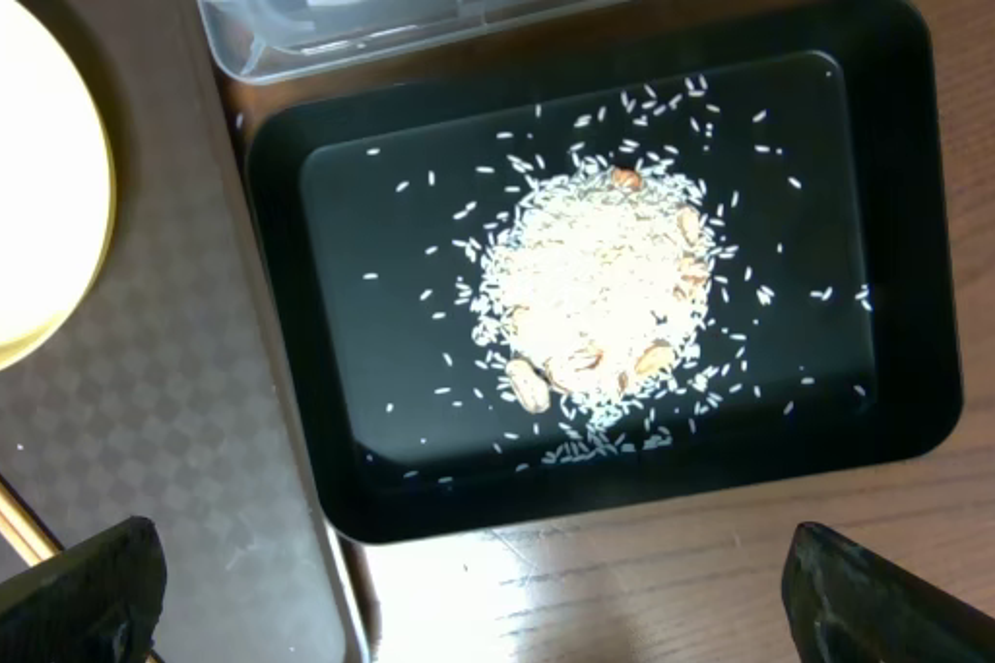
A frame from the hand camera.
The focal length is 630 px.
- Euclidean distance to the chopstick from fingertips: 32 centimeters
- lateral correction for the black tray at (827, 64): right: 16 centimeters
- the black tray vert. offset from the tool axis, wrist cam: up: 7 centimeters
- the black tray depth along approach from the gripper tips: 23 centimeters
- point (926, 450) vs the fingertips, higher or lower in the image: higher
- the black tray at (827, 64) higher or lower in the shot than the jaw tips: higher
